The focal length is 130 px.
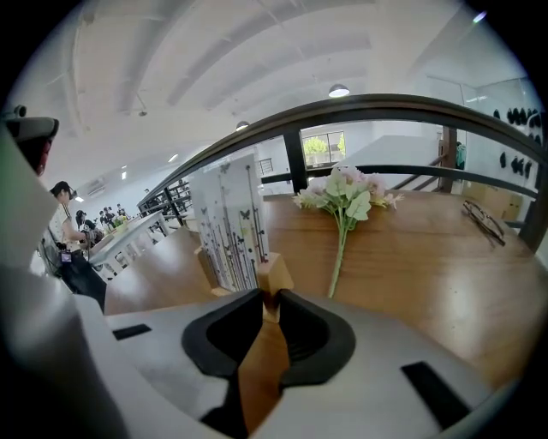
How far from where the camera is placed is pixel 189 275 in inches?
7.70

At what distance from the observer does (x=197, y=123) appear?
11.159 feet

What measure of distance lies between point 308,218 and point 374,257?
0.147m

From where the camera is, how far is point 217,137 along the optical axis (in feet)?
13.514

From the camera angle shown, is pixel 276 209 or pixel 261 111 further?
pixel 261 111

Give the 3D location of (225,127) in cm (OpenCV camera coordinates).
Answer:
(-186.6, -373.6, 418.4)

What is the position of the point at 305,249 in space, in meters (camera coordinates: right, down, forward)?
(0.045, 0.036, 0.182)

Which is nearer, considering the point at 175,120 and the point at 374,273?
the point at 374,273

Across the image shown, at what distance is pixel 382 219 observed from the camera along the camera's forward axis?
7.35 inches

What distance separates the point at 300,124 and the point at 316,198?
299 millimetres

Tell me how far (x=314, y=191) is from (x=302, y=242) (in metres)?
0.128

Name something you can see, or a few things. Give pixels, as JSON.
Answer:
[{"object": "card", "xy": [228, 227]}]

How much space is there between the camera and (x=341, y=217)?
0.633 ft

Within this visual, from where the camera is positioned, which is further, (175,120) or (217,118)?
(217,118)

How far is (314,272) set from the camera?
143 mm

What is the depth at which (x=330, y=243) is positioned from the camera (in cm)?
17.8

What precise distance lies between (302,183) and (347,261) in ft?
1.279

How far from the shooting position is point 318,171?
43.5 cm
